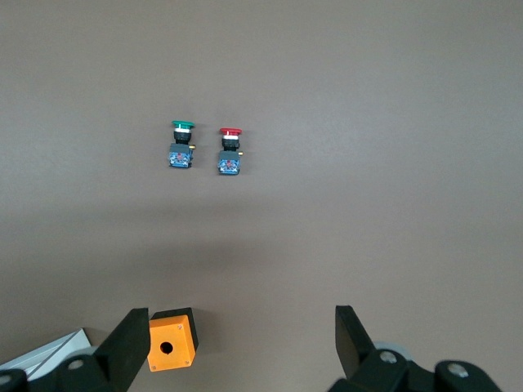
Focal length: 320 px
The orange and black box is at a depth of 534 mm.
